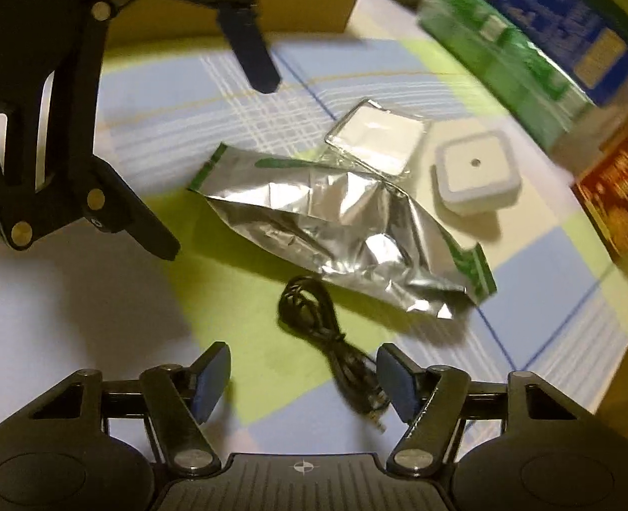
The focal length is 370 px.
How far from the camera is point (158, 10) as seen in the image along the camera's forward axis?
0.270m

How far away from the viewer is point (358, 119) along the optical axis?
0.263 metres

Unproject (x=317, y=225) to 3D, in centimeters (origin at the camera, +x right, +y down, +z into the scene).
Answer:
(0.2, -1.6, 20.2)

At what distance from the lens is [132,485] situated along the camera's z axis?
4.6cm

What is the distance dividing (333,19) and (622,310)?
1.477 ft

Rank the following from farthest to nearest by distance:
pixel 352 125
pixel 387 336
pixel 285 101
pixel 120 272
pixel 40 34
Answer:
1. pixel 285 101
2. pixel 352 125
3. pixel 387 336
4. pixel 120 272
5. pixel 40 34

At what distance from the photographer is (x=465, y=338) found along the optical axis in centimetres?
23.4

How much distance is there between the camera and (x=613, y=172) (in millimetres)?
304

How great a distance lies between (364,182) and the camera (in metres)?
0.208

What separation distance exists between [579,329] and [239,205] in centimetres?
30.0

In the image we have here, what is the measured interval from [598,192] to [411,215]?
294mm

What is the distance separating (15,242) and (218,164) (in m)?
0.136

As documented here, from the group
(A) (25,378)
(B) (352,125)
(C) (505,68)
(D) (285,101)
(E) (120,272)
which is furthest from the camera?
(C) (505,68)

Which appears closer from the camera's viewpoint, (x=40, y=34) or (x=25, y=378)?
(x=40, y=34)

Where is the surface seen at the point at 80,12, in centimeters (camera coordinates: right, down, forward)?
(-7.2, -7.6, 8.1)

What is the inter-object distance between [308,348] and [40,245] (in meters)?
0.171

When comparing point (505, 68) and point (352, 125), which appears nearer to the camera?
point (352, 125)

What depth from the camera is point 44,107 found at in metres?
0.221

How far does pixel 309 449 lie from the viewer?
6.89 inches

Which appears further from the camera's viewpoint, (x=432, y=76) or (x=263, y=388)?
(x=432, y=76)

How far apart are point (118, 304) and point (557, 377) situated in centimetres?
31.1

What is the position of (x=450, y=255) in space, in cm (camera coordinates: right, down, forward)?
(7.9, 0.0, 20.8)

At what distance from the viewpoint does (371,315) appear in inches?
8.77
